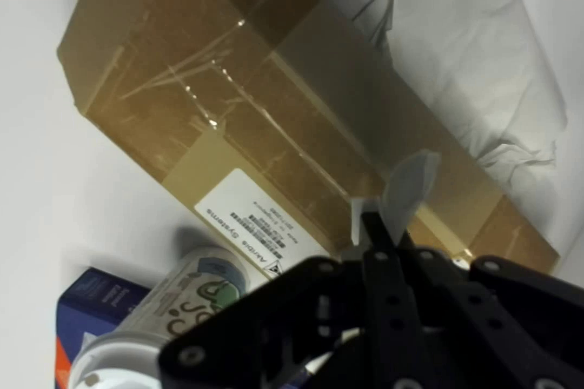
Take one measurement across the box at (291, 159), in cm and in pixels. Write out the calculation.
Real size: about 13.3 cm
Edge pixels: (224, 235), (382, 59)
Size in pixels = sqrt((382 - 224)^2 + (235 - 59)^2) = 237 px
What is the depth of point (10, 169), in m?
0.307
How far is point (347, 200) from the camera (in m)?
0.201
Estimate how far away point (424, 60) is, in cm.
21.8
